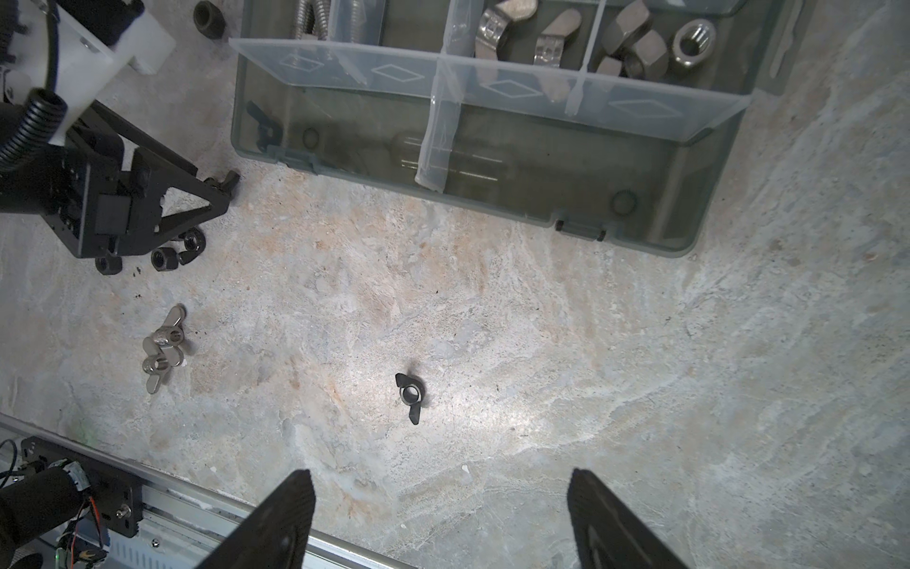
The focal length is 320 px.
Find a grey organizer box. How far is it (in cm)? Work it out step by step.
Position in the image: (573, 149)
Opposite edges: (233, 128), (737, 128)
Span in the image = 737 − 233 = 504 px
Real span ≈ 30.2 cm
Depth = focal length × real span ÷ span in the image = 320 × 30.2 ÷ 504 = 19.2 cm
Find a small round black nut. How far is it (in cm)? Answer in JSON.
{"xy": [166, 261], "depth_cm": 30.8}
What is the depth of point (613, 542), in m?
0.068
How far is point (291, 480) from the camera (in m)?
0.088
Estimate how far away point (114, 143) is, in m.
0.211
